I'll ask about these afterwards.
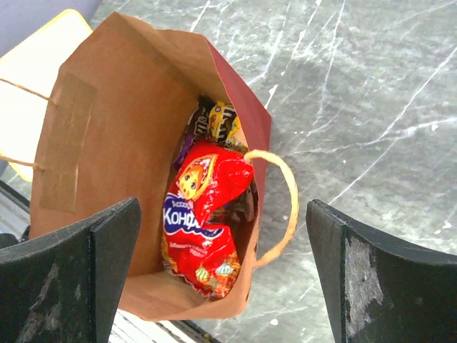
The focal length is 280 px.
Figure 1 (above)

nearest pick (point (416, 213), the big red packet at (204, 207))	big red packet at (204, 207)
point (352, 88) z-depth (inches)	18.6
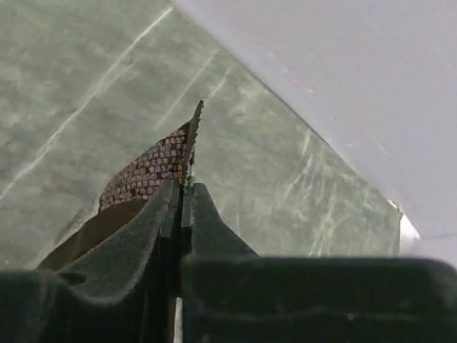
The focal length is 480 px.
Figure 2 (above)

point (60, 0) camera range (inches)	9.7
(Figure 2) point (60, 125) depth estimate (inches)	9.3
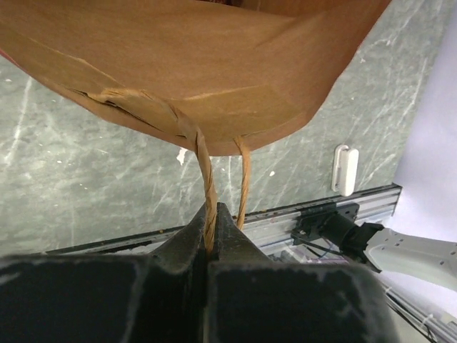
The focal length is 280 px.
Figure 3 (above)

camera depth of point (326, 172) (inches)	22.5
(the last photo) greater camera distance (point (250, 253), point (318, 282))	point (250, 253)
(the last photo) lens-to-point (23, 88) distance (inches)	10.7
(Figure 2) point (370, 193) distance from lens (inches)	18.2
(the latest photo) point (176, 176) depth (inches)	15.7
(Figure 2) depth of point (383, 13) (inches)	11.4
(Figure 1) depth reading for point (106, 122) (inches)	13.8
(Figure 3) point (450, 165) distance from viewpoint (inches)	26.1
